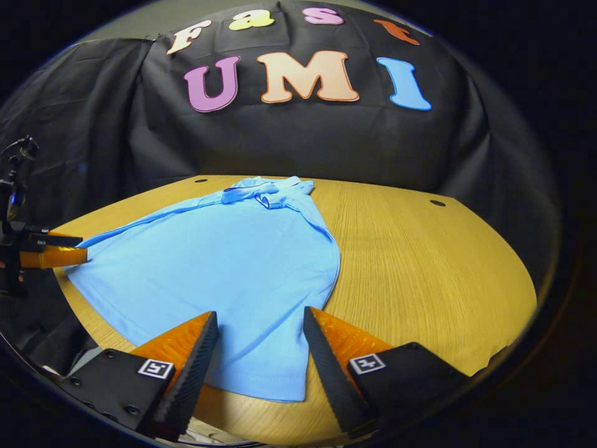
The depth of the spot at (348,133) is 62.4 cm.
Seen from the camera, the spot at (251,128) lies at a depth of 67.3 cm.
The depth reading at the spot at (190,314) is 14.0 cm.
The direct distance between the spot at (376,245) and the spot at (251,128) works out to 66.9 cm.
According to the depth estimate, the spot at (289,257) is 24.1 cm from the camera.
